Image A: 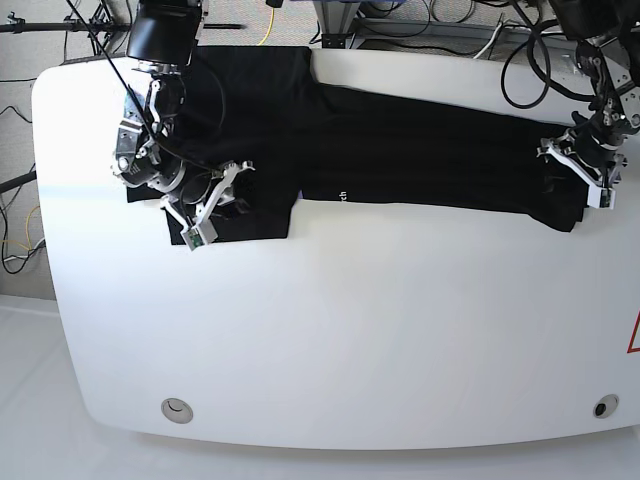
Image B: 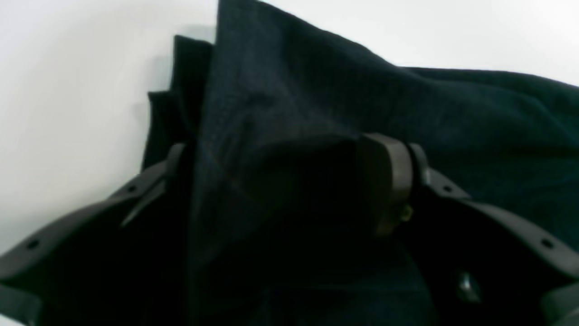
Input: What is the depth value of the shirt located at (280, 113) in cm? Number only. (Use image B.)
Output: 11.4
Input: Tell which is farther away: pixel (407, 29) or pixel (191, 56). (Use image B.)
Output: pixel (407, 29)
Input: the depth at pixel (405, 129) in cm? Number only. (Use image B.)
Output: 12.2
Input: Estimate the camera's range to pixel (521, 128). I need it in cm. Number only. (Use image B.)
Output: 12.4
